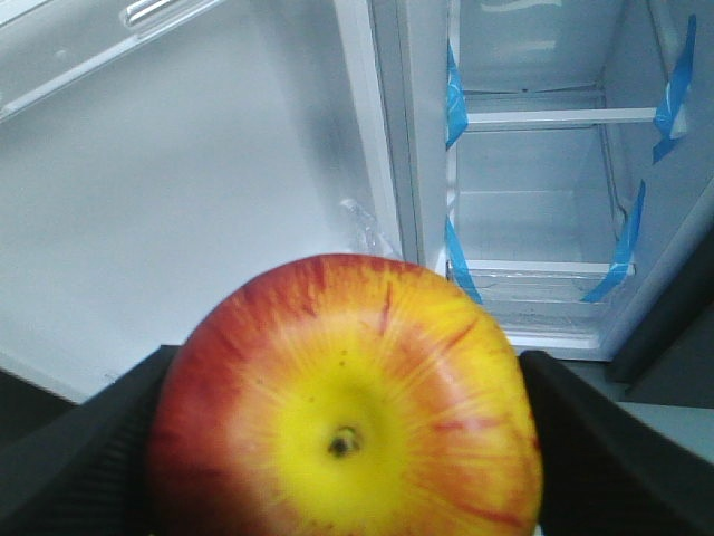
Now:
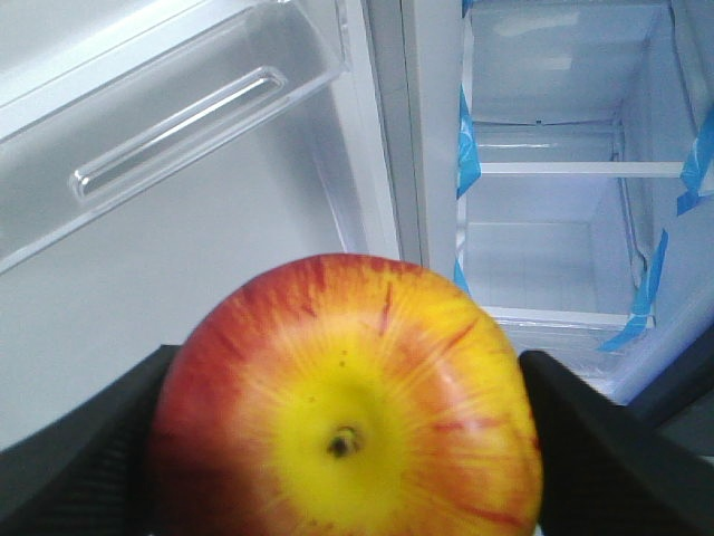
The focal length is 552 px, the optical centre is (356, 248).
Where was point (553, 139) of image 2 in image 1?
[539, 105]
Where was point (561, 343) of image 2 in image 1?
[548, 295]
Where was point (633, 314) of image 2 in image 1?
[615, 263]
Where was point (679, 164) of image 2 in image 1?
[653, 109]
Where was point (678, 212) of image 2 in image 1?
[654, 160]
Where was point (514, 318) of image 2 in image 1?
[503, 270]
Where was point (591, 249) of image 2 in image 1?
[577, 212]
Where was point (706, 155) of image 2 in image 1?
[677, 100]
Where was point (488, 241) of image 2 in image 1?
[478, 208]
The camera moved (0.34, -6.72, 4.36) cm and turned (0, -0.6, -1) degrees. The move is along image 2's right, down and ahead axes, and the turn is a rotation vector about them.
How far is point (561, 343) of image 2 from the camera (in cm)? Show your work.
Same point in image 1: (548, 295)
Lens distortion: small
Corrected for the turn = (548, 295) rotated by (0, 0.6, 1) degrees = (554, 299)
Parallax in y = 299 - 343 = -44 px
Pixels from centre = 299 - 248 = 51 px
Depth = (focal length × move down - pixels from centre × move ahead) / parallax = (552 × (-6.72) - 51 × 4.36) / (-44) = (-3709.44 - 222.36) / (-44) = -3931.8 / (-44) = 89.4 cm
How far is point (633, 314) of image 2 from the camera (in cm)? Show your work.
Same point in image 1: (615, 263)
Lens distortion: small
Corrected for the turn = (615, 263) rotated by (0, 0.6, 1) degrees = (622, 268)
Parallax in y = 268 - 314 = -46 px
Pixels from centre = 268 - 248 = 20 px
Depth = (focal length × move down - pixels from centre × move ahead) / parallax = (552 × (-6.72) - 20 × 4.36) / (-46) = (-3709.44 - 87.2) / (-46) = -3796.64 / (-46) = 82.5 cm
